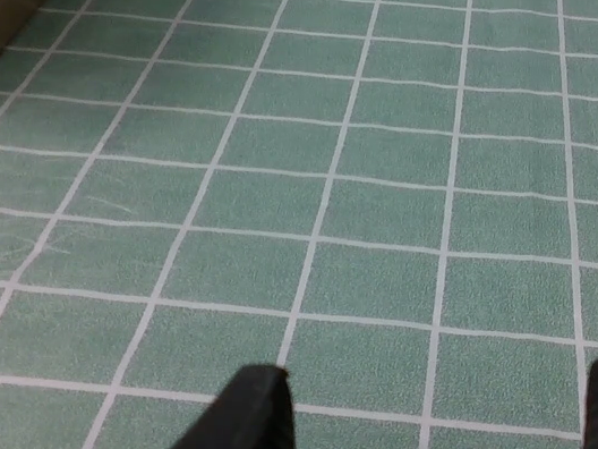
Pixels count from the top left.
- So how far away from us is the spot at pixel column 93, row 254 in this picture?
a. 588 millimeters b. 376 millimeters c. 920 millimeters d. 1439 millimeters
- b. 376 millimeters
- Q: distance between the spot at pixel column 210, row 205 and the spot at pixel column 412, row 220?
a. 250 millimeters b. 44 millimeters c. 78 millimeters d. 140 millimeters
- c. 78 millimeters
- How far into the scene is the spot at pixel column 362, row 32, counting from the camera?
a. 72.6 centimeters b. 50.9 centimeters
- b. 50.9 centimeters
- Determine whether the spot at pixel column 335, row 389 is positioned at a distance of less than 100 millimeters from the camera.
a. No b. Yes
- a. No
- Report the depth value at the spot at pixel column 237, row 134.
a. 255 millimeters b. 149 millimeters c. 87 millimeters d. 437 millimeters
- d. 437 millimeters
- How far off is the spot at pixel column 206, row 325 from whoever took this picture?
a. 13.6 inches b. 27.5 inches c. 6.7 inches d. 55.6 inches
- a. 13.6 inches
